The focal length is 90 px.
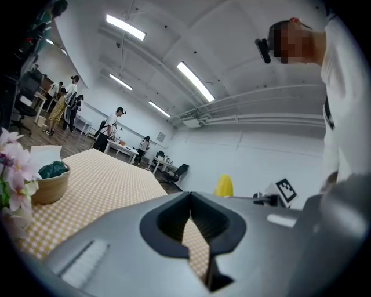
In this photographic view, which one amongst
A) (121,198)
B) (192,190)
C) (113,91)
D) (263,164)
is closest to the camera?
(121,198)

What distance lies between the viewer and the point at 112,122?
1828mm

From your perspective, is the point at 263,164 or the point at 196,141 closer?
the point at 263,164

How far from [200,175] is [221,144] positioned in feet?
4.08

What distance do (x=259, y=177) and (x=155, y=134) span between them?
5.19 meters

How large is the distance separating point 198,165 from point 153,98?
3.89 metres

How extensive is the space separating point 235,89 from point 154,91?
3.38 m

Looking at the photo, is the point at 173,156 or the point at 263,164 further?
the point at 173,156

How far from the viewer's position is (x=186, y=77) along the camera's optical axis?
2.46 m

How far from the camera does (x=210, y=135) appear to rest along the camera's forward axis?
334.4 centimetres

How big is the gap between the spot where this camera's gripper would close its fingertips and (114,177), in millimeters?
679

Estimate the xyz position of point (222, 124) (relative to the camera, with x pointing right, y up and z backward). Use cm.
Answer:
(135.1, 90.4, -315.8)

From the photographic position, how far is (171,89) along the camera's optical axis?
315.2 cm

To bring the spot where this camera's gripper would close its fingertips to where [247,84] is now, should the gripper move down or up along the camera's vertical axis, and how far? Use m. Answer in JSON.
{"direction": "up", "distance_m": 1.843}

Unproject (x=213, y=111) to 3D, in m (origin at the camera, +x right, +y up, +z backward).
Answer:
(0.983, 1.374, -3.094)

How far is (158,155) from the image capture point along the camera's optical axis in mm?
4734

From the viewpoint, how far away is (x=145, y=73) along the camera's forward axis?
267.1 cm

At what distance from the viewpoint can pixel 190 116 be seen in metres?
3.44

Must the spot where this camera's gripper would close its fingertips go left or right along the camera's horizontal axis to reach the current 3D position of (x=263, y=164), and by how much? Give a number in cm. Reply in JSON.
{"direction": "right", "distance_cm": 180.0}

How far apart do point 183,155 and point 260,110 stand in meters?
3.46

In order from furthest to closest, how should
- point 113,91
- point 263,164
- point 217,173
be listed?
1. point 113,91
2. point 217,173
3. point 263,164

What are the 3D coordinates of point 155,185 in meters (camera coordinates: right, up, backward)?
(-0.312, -0.359, -0.775)

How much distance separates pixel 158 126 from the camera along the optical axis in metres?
5.09

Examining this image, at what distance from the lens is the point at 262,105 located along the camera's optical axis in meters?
2.04

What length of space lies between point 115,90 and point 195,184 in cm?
595.6

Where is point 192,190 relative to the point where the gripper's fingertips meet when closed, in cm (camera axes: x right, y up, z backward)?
(14.5, -138.7, -263.0)

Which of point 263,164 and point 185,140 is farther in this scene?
point 185,140
